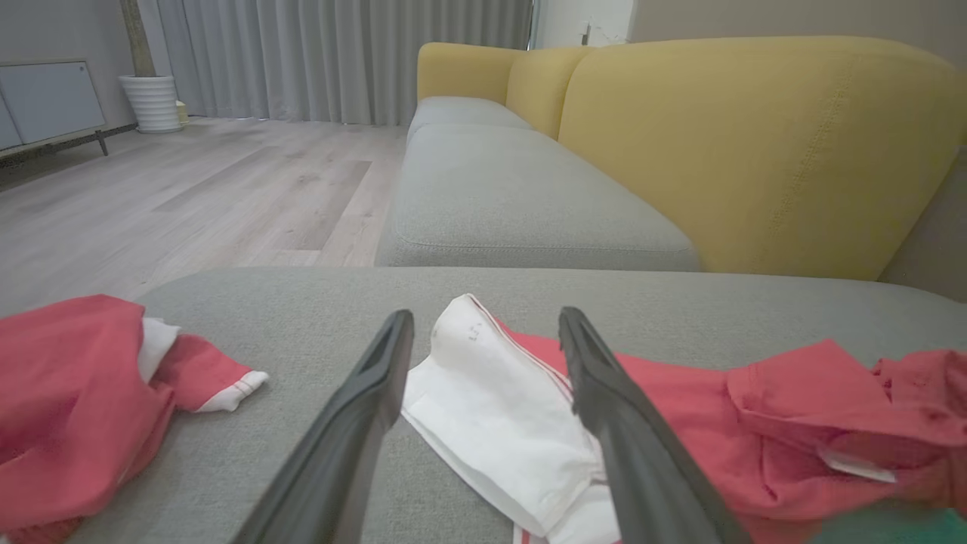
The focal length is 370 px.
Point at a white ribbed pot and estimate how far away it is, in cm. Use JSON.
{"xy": [155, 101], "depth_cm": 246.6}
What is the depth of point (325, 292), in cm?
36.3
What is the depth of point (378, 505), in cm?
18.7
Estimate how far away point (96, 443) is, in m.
0.16
